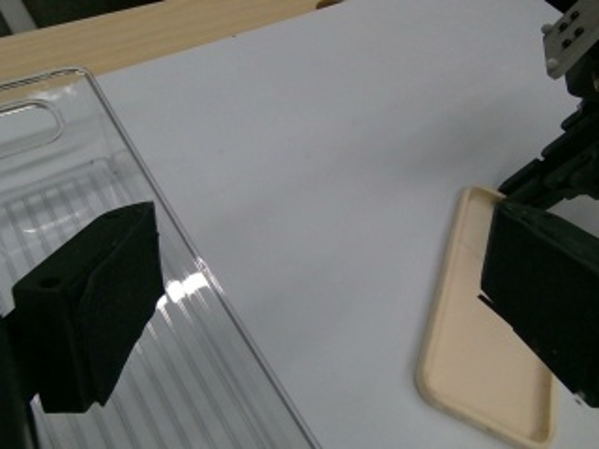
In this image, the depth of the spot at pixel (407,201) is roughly 301 millimeters.
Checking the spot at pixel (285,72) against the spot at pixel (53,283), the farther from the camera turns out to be the spot at pixel (285,72).
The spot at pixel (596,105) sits 262 millimeters from the camera.
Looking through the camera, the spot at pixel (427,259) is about 278 millimeters away.
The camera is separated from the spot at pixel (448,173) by 323 millimeters.
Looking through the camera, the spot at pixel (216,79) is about 330 millimeters away.
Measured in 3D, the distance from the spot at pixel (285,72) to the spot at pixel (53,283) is 316 millimeters.
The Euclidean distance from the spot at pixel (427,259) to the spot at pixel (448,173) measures 85 millimeters.
